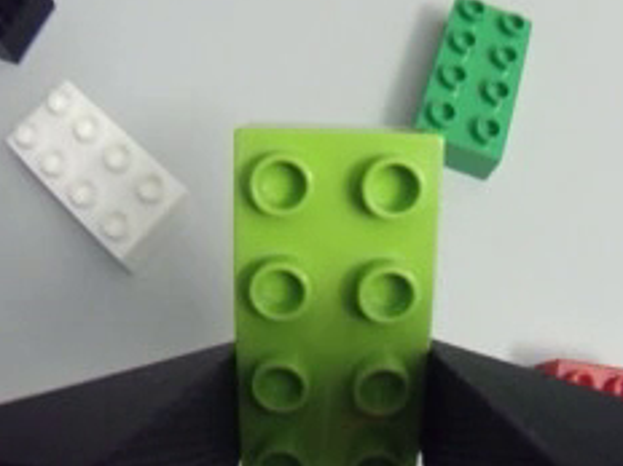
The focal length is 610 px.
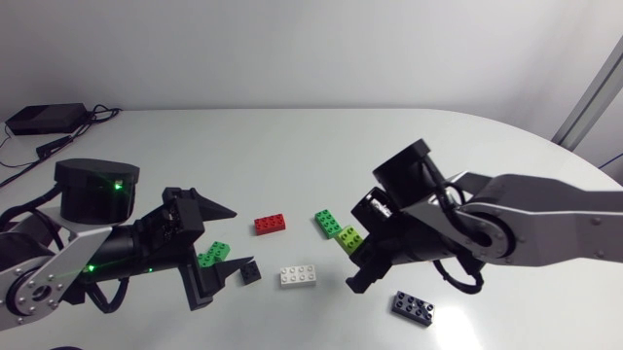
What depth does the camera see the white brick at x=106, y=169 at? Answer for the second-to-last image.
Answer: 18.7cm
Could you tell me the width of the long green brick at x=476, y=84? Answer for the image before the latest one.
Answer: 3.1cm
